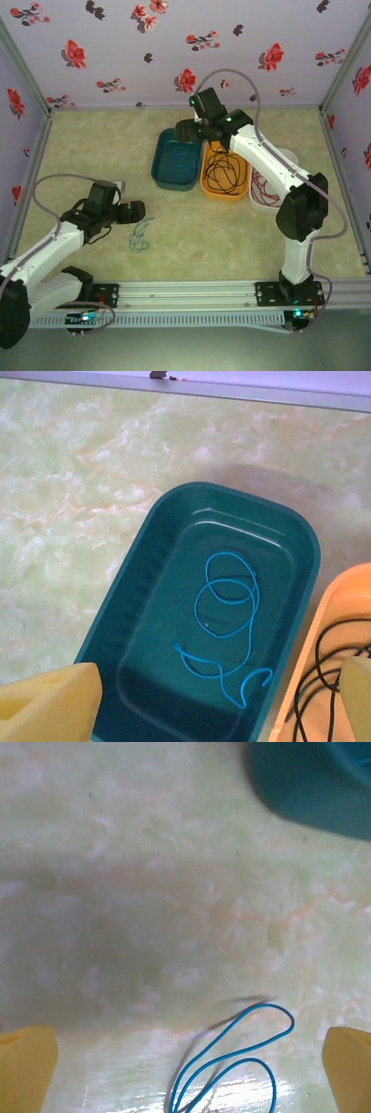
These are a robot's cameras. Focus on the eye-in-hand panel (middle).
Q: What advance is still needed to bring the fingertips level with the teal tray @ (144, 595)? Answer in cm.
A: Still 20.4 centimetres.
Q: Should the end effector go left or right so it's aligned with the teal tray @ (144, 595)?
A: Looks like left.
